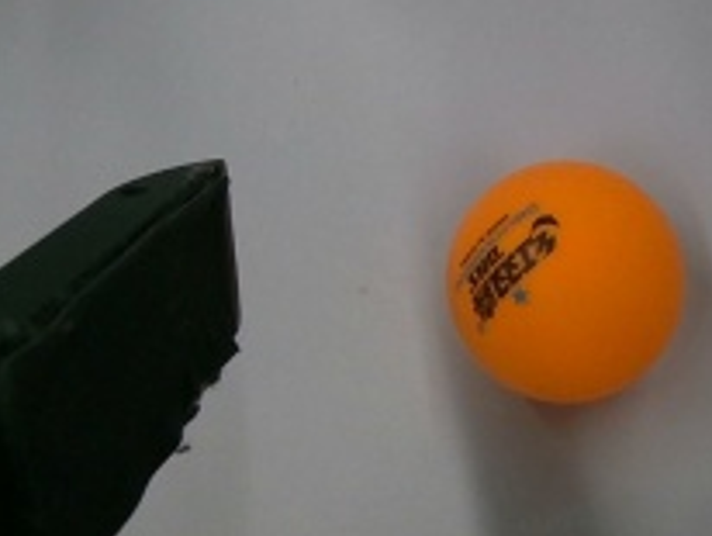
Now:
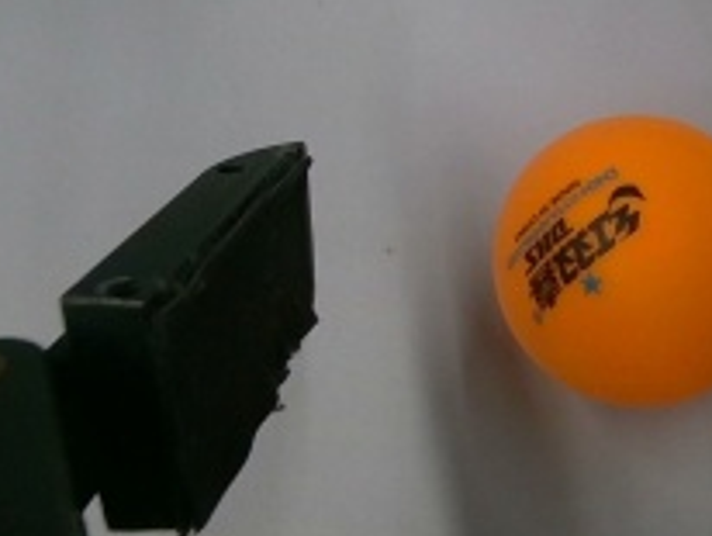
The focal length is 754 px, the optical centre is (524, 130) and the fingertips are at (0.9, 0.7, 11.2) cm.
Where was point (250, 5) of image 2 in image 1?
[231, 84]
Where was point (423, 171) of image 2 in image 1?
[387, 215]
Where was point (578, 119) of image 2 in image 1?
[520, 167]
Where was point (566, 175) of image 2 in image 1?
[499, 211]
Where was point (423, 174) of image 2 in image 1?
[387, 218]
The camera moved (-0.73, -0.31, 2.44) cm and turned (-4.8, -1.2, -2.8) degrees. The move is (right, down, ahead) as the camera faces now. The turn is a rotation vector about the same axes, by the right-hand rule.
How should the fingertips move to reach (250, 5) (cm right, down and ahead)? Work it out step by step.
Match in image 1: (231, 84)
Lens distortion: small
Without the rotation = (231, 84) rotated by (4.8, 1.2, 2.8) degrees = (251, 7)
Parallax in y = 7 − 5 = 2 px, too small to triangulate
Depth by eye ≈ 14.9 cm
Right of the camera = (x − centre x) × depth ÷ focal length = (250 − 524) × 14.9 ÷ 754 = -5.4 cm
Down from the camera = (y − centre y) × depth ÷ focal length = (5 − 130) × 14.9 ÷ 754 = -2.5 cm
Offset = (right, down, depth) − fingertips = (-5.4, -2.5, 14.9) − (0.9, 0.7, 11.2) = (-6.3, -3.2, 3.7) cm
Between the fingers? no
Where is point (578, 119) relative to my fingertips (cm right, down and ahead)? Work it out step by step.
Match in image 1: (520, 167)
Lens distortion: small
Without the rotation = (520, 167) rotated by (4.8, 1.2, 2.8) degrees = (536, 104)
Parallax in x = 536 − 578 = -42 px
Pixels from centre = 536 − 524 = 12 px
Depth = (focal length × move right − pixels from centre × move ahead) ÷ parallax = (754 × (-0.73) − 12 × 2.44) ÷ (-42) = (-550.42 − 29.28) ÷ (-42) = -579.7 ÷ (-42) = 13.8 cm
Right of the camera = (x − centre x) × depth ÷ focal length = (578 − 524) × 13.8 ÷ 754 = 1.0 cm
Down from the camera = (y − centre y) × depth ÷ focal length = (119 − 130) × 13.8 ÷ 754 = -0.2 cm
Offset = (right, down, depth) − fingertips = (1.0, -0.2, 13.8) − (0.9, 0.7, 11.2) = (0.1, -0.9, 2.6) cm
Between the fingers? no
